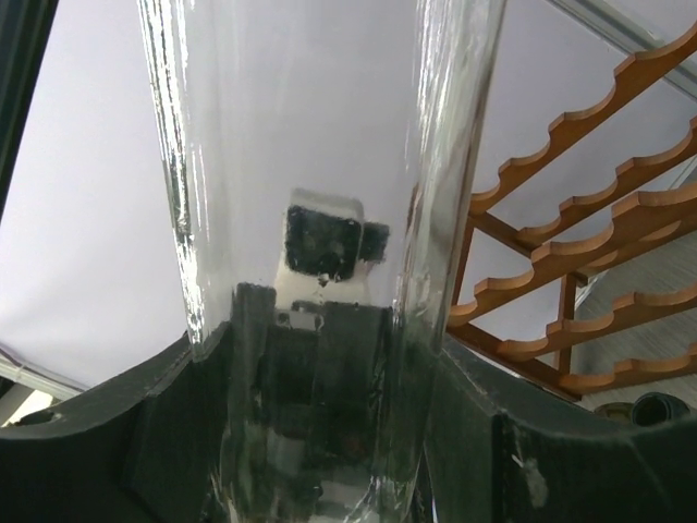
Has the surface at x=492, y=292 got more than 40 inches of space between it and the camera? No
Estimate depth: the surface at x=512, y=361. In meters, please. It's 0.657 meters away.
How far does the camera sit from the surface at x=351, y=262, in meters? 0.094 meters from the camera.
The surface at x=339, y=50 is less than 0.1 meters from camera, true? Yes
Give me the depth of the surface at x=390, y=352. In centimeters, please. About 10.3 centimeters.
